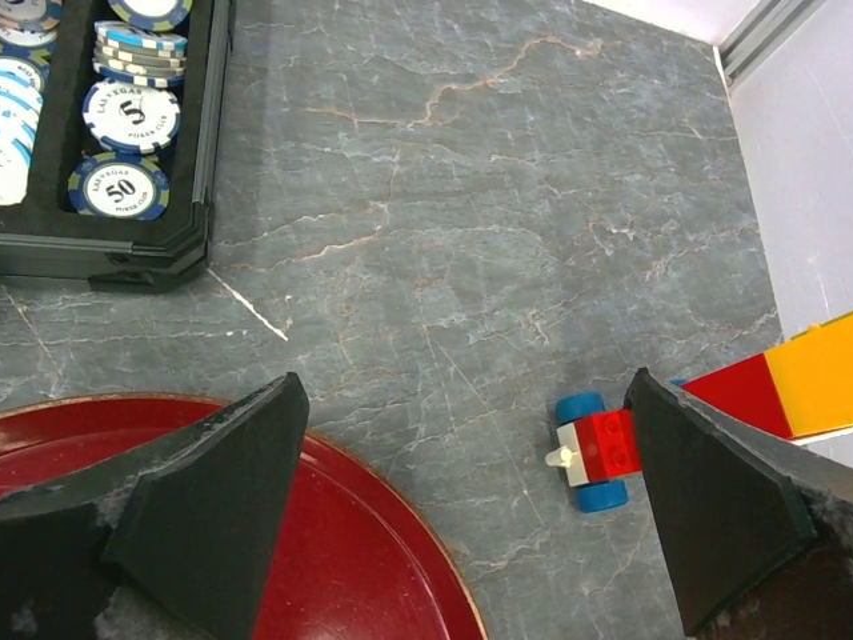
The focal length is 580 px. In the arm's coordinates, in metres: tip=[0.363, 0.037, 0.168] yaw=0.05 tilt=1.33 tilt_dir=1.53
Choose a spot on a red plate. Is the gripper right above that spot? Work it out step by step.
Red plate: at (364, 583)
Going straight down, the gripper lands at: (370, 474)
Error right in the picture: about 0.004 m
Error up in the picture: about -0.046 m
Picture right, in the arm's axes = (cos(yaw), sin(yaw)) = (cos(0.05), sin(0.05)) = (0.999, 0.050)
Picture up, in the arm's axes = (-sin(yaw), cos(yaw)) = (-0.050, 0.999)
Move = error right * picture right + error up * picture up = 0.004 * (0.999, 0.050) + (-0.046) * (-0.050, 0.999) = (0.006, -0.046) m
Goal = tip + move = (0.363, 0.037) + (0.006, -0.046) = (0.369, -0.009) m
Distance to move = sqrt(0.006^2 + (-0.046)^2) = 0.046 m
Lined up (within 0.02 m)? 0.046 >= 0.02, so no
